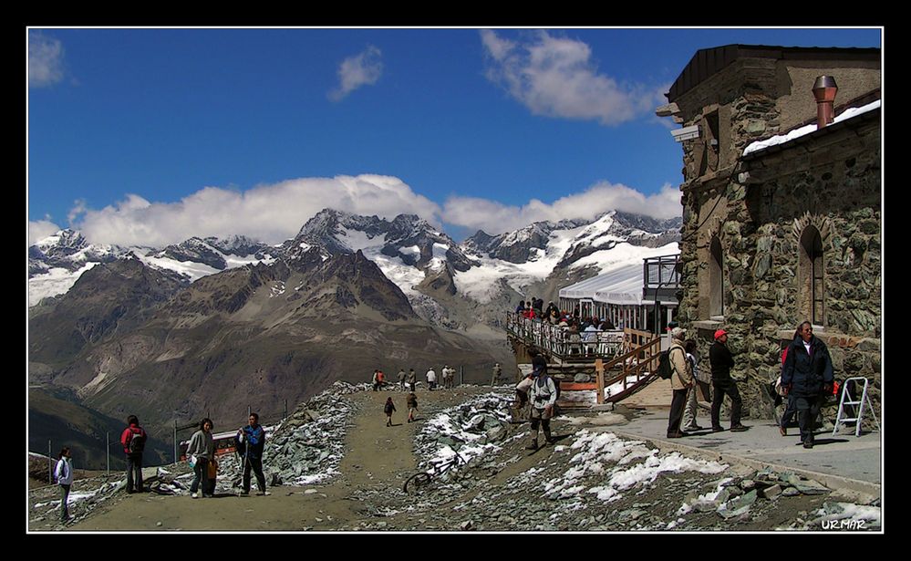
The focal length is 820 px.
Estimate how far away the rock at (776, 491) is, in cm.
913.3
